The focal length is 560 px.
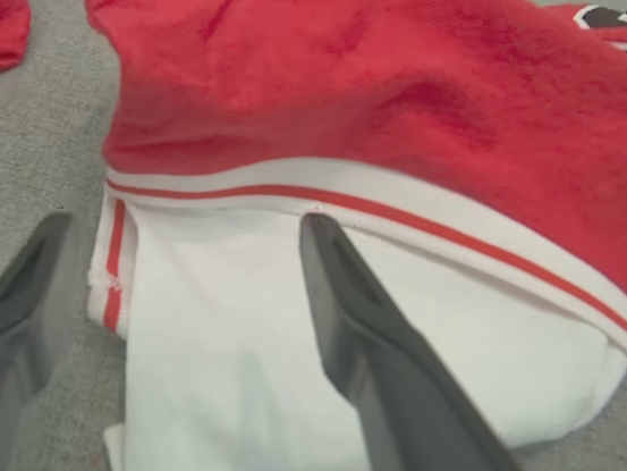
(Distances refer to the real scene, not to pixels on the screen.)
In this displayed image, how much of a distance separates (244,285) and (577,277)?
0.088 m

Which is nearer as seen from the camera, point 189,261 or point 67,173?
point 189,261

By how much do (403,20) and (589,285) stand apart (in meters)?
0.085

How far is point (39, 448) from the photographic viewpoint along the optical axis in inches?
4.88

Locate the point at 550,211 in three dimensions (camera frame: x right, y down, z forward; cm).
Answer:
(6.4, -0.7, 17.0)

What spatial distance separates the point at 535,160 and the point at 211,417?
11.4cm

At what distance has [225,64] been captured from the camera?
0.117m

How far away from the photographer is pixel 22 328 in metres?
0.070

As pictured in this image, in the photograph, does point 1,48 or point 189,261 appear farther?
point 1,48

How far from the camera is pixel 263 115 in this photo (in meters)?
0.124

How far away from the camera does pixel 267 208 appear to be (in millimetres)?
157

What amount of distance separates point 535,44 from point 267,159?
81 millimetres

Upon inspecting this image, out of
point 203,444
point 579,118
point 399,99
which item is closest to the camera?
point 203,444

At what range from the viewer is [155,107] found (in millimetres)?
110

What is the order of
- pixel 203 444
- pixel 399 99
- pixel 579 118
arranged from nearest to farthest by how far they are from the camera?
pixel 203 444 → pixel 399 99 → pixel 579 118

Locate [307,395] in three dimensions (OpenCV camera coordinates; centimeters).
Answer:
(-0.1, 3.7, 13.4)

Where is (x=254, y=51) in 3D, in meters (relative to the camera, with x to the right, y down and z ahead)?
(-0.012, -0.041, 0.122)

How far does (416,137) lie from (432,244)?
2.9 centimetres

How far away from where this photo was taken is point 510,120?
0.553 ft

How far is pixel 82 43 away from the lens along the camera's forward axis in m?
0.204

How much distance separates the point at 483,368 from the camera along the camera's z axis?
0.496ft

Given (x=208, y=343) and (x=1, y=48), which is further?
(x=1, y=48)

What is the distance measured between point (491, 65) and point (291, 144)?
0.061 metres
